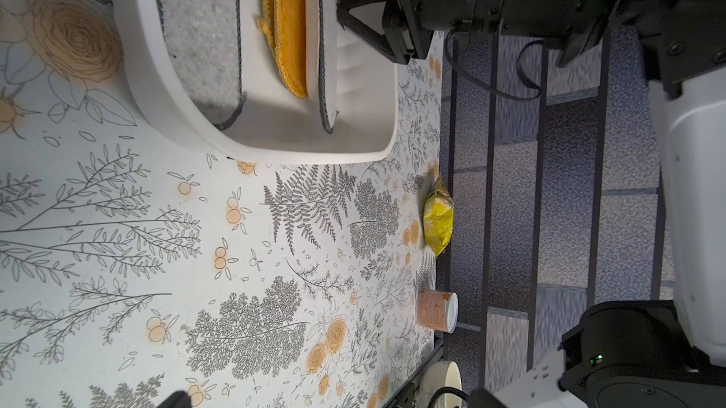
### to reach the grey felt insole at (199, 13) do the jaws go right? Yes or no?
No

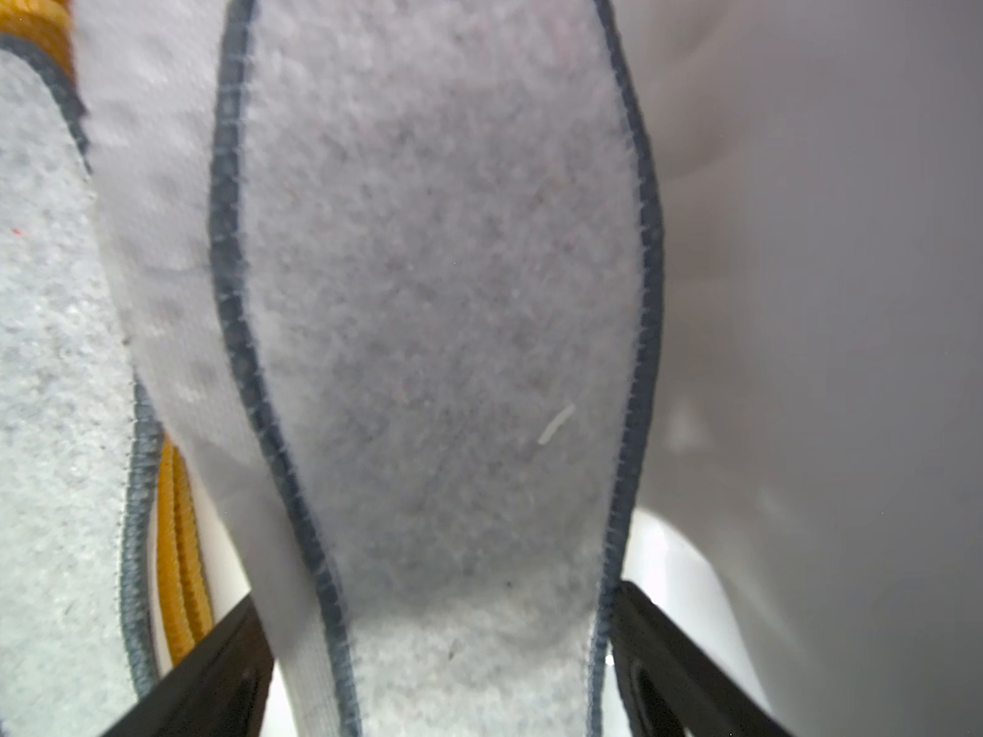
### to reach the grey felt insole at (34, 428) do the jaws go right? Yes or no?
No

